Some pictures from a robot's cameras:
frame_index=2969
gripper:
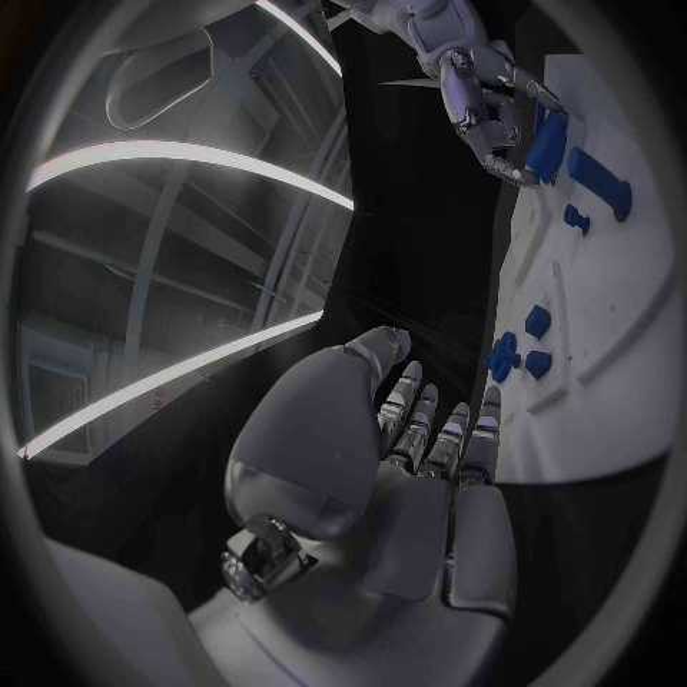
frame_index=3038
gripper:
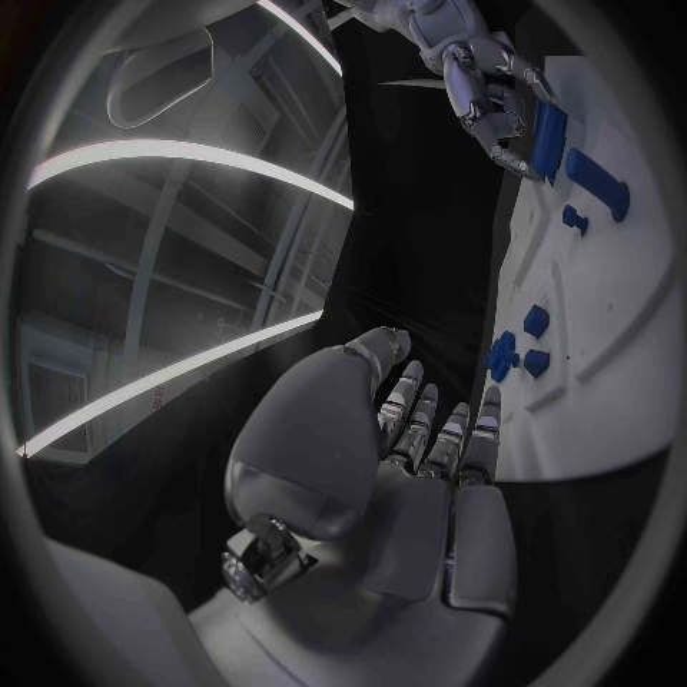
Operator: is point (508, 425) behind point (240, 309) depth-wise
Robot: no
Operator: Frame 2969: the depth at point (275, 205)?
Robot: Close to 2.04 m.
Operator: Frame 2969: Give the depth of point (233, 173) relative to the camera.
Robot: Somewhere near 1.61 m.
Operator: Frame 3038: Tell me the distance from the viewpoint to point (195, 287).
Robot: 1.73 m from the camera.
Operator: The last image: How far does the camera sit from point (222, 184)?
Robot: Looks like 1.58 m.
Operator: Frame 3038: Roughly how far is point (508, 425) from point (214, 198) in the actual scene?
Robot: Estimated: 2.50 m.
